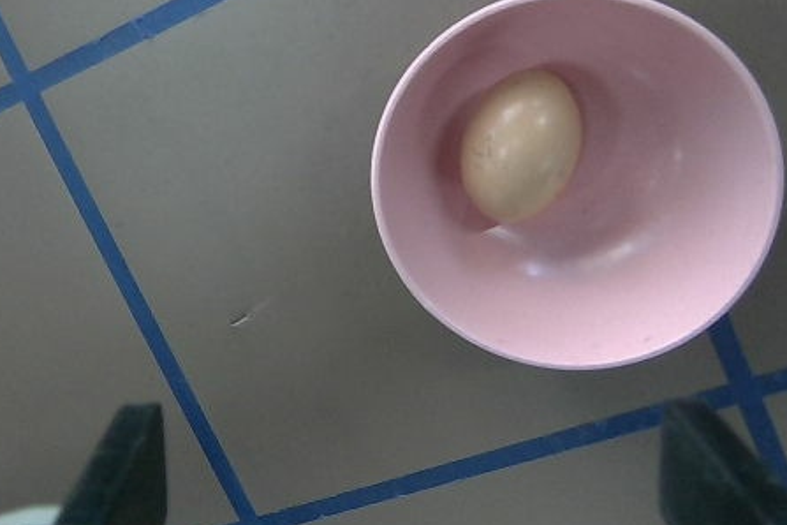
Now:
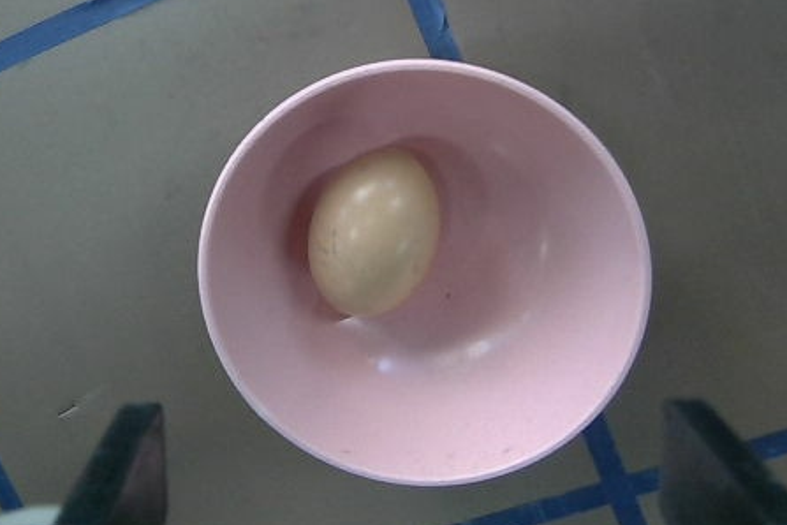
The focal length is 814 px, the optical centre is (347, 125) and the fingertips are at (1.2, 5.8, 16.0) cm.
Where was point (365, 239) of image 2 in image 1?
[513, 155]
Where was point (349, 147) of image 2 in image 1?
[496, 73]
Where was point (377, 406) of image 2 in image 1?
[527, 304]
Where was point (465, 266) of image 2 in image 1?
[602, 182]
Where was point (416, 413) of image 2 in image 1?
[562, 310]
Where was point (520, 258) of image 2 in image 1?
[654, 171]
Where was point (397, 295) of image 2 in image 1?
[541, 205]
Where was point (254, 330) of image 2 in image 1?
[417, 238]
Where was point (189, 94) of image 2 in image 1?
[347, 35]
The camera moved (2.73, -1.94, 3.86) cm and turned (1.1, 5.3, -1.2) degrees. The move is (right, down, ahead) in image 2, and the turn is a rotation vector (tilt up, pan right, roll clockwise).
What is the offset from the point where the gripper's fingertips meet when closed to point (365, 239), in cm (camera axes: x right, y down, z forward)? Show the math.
In image 1: (513, 155)
Lens distortion: small
Without the rotation = (513, 155) rotated by (-1.1, -5.3, 1.2) degrees = (435, 173)
Parallax in x = 435 - 365 = 70 px
Pixels from centre = 435 - 347 = 88 px
Depth = (focal length * move right - pixels from centre * move ahead) / parallax = (814 * 2.73 - 88 * 3.86) / 70 = (2222.22 - 339.68) / 70 = 1882.54 / 70 = 26.9 cm
Right of the camera = (x - centre x) * depth / focal length = (365 - 347) * 26.9 / 814 = 0.6 cm
Down from the camera = (y - centre y) * depth / focal length = (239 - 125) * 26.9 / 814 = 3.8 cm
Offset = (right, down, depth) - fingertips = (0.6, 3.8, 26.9) - (1.2, 5.8, 16.0) = (-0.6, -2.0, 10.9) cm
Between the fingers? no
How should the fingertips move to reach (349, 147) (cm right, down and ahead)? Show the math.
In image 1: (496, 73)
Lens distortion: small
Without the rotation = (496, 73) rotated by (-1.1, -5.3, 1.2) degrees = (420, 92)
Parallax in x = 420 - 349 = 71 px
Pixels from centre = 420 - 347 = 73 px
Depth = (focal length * move right - pixels from centre * move ahead) / parallax = (814 * 2.73 - 73 * 3.86) / 71 = (2222.22 - 281.78) / 71 = 1940.44 / 71 = 27.3 cm
Right of the camera = (x - centre x) * depth / focal length = (349 - 347) * 27.3 / 814 = 0.1 cm
Down from the camera = (y - centre y) * depth / focal length = (147 - 125) * 27.3 / 814 = 0.7 cm
Offset = (right, down, depth) - fingertips = (0.1, 0.7, 27.3) - (1.2, 5.8, 16.0) = (-1.1, -5.1, 11.3) cm
Between the fingers? no
